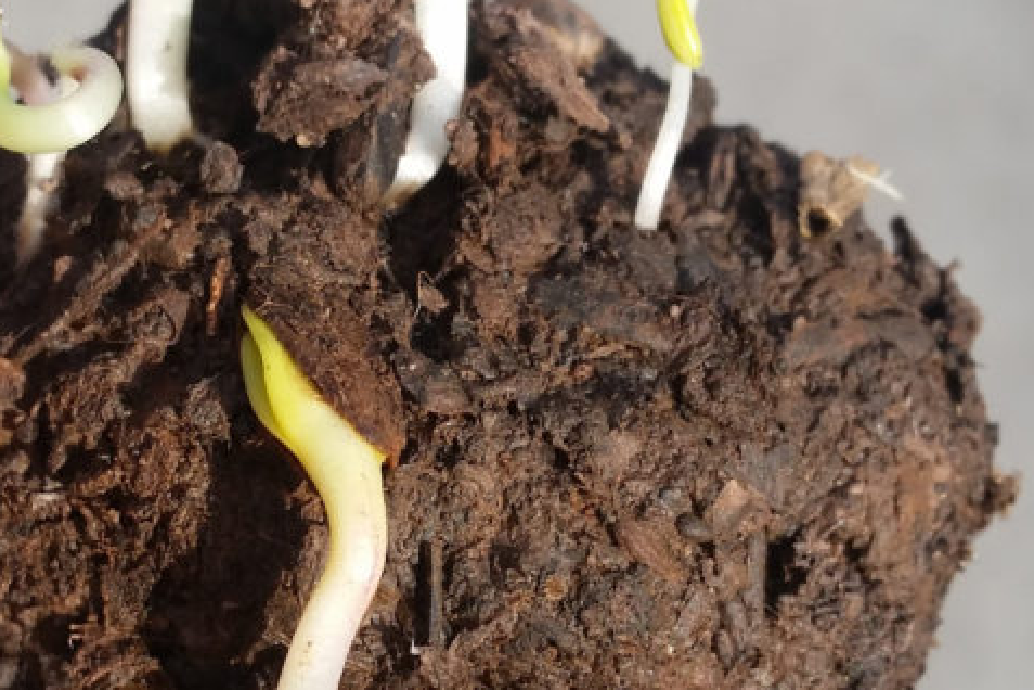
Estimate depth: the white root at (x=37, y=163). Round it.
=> About 5 inches from the camera.
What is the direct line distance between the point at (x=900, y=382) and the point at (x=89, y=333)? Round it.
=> Roughly 2 inches.
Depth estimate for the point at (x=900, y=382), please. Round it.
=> Maybe 5 inches.
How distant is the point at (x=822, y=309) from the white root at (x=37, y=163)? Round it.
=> My estimate is 2 inches.
